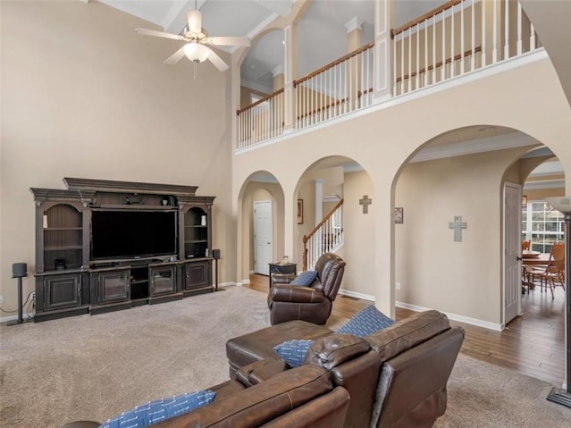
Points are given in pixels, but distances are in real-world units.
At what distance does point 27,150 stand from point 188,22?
336 centimetres

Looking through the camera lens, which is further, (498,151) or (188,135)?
(188,135)

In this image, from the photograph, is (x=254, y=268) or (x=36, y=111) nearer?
(x=36, y=111)

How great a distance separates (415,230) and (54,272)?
5.68 metres

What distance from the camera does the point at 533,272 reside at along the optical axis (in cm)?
664

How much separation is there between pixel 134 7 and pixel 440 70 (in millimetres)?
5406

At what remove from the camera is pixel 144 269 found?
5.65 m

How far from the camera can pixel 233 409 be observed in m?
1.03

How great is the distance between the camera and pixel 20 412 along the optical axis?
8.00 ft

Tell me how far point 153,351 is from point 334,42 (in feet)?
21.5

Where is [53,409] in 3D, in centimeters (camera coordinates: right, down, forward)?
(-182, 154, 248)

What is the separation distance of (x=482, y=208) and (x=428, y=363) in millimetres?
3556

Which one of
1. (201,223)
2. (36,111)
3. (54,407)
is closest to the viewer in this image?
(54,407)

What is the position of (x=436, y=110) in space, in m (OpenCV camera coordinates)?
(1.74, -1.20, 3.63)

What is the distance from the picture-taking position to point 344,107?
4.73 m

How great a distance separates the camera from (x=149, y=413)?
1.13 meters

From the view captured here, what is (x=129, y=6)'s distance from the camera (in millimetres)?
5739

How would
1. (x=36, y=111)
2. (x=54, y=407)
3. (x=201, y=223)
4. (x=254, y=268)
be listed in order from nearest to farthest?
(x=54, y=407), (x=36, y=111), (x=201, y=223), (x=254, y=268)

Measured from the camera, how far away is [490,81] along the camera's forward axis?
3221 millimetres

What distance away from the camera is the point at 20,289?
448 centimetres

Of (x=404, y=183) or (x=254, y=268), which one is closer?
(x=404, y=183)

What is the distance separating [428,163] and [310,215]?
4.62 meters

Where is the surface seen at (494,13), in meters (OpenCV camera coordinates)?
(2.18, -2.09, 3.28)
